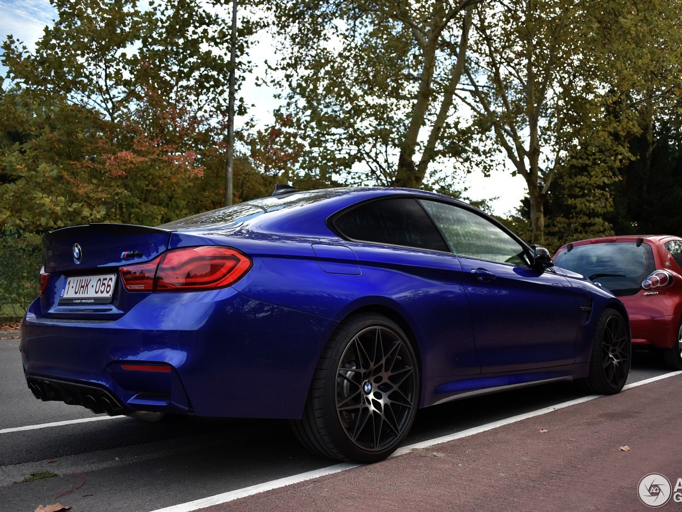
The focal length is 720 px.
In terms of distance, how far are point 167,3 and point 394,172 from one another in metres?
7.13

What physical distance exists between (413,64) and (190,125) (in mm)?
8641

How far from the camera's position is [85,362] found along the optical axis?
3.65 metres

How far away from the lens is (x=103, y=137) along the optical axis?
1530cm

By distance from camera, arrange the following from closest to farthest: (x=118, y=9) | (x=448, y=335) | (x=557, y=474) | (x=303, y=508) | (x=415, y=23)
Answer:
1. (x=303, y=508)
2. (x=557, y=474)
3. (x=448, y=335)
4. (x=118, y=9)
5. (x=415, y=23)

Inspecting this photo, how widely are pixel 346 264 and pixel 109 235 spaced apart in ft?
4.20

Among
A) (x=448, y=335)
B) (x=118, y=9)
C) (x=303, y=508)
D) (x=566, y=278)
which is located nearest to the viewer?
(x=303, y=508)

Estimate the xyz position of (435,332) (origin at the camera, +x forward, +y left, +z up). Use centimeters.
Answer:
(441, -58, -47)

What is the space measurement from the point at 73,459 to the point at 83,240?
128 cm

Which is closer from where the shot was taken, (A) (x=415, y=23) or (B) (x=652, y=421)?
(B) (x=652, y=421)

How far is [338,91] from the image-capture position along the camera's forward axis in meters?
20.5

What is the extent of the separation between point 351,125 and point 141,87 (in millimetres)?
6121

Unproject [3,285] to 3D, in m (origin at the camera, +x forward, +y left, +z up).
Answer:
(14.74, 6.87, -0.60)

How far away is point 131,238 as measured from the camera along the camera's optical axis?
373 cm

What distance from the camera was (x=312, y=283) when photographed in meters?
3.77

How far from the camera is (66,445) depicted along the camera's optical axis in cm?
452

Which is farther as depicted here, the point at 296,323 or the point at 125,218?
the point at 125,218

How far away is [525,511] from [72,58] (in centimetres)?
1447

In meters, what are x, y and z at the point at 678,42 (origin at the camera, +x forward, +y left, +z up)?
(25.73, -12.03, 7.60)

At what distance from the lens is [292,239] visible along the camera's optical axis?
3897mm

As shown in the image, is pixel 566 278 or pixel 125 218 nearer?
pixel 566 278

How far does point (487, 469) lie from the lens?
3.88 m

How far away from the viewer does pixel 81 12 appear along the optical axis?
50.1ft
